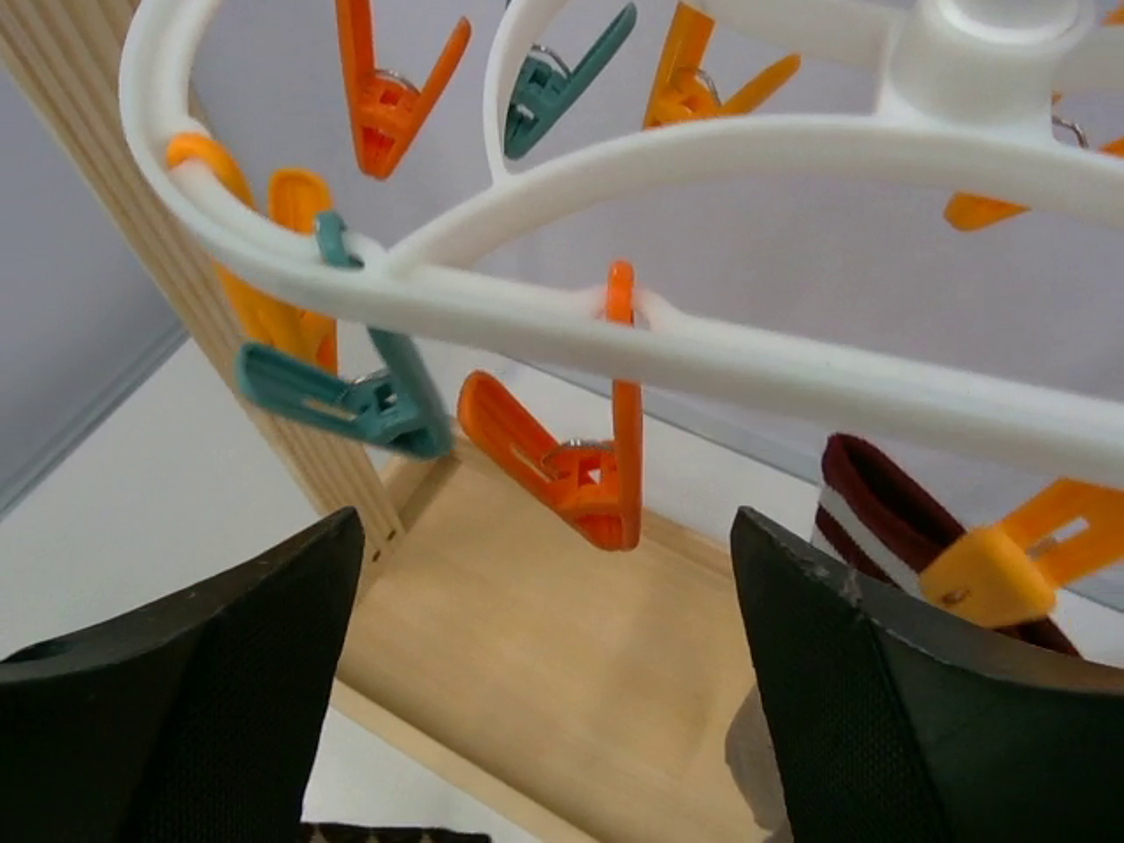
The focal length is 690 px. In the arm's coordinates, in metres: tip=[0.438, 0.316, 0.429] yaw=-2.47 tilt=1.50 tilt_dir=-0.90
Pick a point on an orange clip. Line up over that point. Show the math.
Orange clip: pixel (389, 109)
Where the gripper would land: (544, 520)
Error right in the picture ≈ -0.042 m
Error up in the picture ≈ 0.101 m
Picture right, in the arm's axes = (cos(yaw), sin(yaw)) = (cos(-2.47), sin(-2.47)) = (-0.783, -0.622)
Picture up, in the arm's axes = (-sin(yaw), cos(yaw)) = (0.622, -0.783)
Move = error right · picture right + error up · picture up = -0.042 · (-0.783, -0.622) + 0.101 · (0.622, -0.783) = (0.096, -0.053) m
Target = tip + move = (0.438, 0.316) + (0.096, -0.053) = (0.534, 0.263) m
Distance to move = √(0.096² + (-0.053)²) = 0.110 m
Lined up to begin with (within 0.02 m)? 0.110 ≥ 0.02, so no
